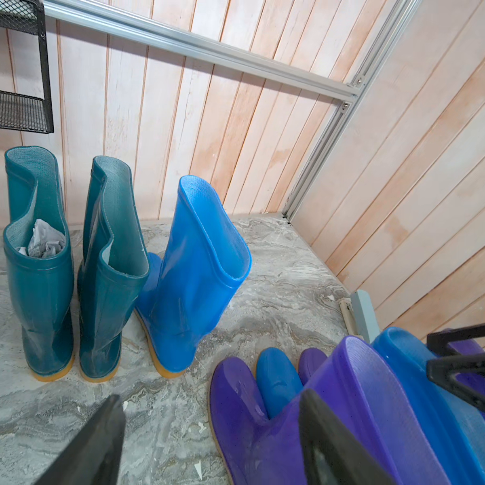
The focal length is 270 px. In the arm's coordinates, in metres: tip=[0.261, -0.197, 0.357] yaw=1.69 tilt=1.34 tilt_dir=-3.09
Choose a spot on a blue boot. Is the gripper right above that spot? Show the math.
Blue boot: at (192, 281)
Where the gripper would land: below the picture
Offset right in the picture ≈ 0.017 m
Offset up in the picture ≈ 0.176 m
Picture right, in the arm's axes = (cos(yaw), sin(yaw)) = (cos(1.69), sin(1.69)) = (-0.119, 0.993)
Picture up, in the arm's axes = (-sin(yaw), cos(yaw)) = (-0.993, -0.119)
Move = offset right * picture right + offset up * picture up = 0.017 * (-0.119, 0.993) + 0.176 * (-0.993, -0.119) = (-0.177, -0.004) m
Goal = tip + move = (0.261, -0.197) + (-0.177, -0.004) = (0.084, -0.201) m
Length of the move = sqrt((-0.177)^2 + (-0.004)^2) = 0.177 m
Lined up (within 0.02 m)? 0.177 >= 0.02, so no
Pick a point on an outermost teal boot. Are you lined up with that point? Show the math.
Outermost teal boot: at (39, 278)
Where the gripper would land: below the picture
Offset right in the picture ≈ -0.119 m
Offset up in the picture ≈ 0.117 m
Picture right, in the arm's axes = (cos(yaw), sin(yaw)) = (cos(1.69), sin(1.69)) = (-0.119, 0.993)
Picture up, in the arm's axes = (-sin(yaw), cos(yaw)) = (-0.993, -0.119)
Move = offset right * picture right + offset up * picture up = -0.119 * (-0.119, 0.993) + 0.117 * (-0.993, -0.119) = (-0.102, -0.132) m
Goal = tip + move = (0.261, -0.197) + (-0.102, -0.132) = (0.159, -0.329) m
Length of the move = sqrt((-0.102)^2 + (-0.132)^2) = 0.167 m
Lined up (within 0.02 m)? 0.167 >= 0.02, so no
